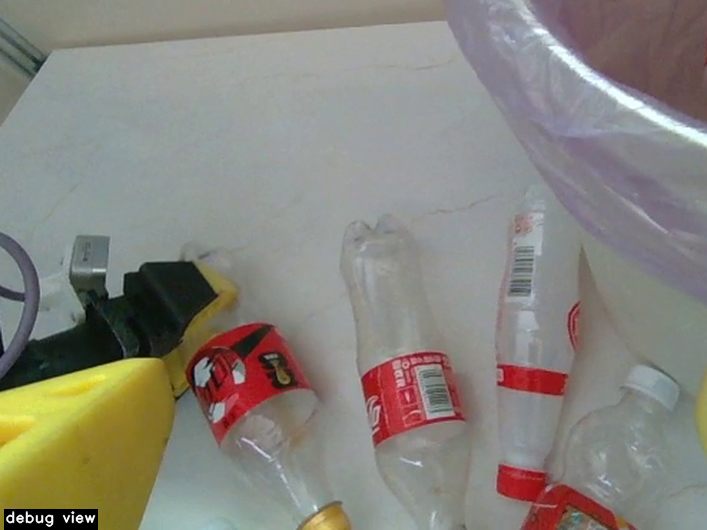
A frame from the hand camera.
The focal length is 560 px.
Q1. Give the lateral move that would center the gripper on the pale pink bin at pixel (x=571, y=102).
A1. Best guess: 33 millimeters to the right.

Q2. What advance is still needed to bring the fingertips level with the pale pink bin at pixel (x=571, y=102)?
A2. 62 millimeters.

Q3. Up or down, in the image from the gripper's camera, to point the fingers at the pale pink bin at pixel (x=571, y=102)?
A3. Up, in its own frame.

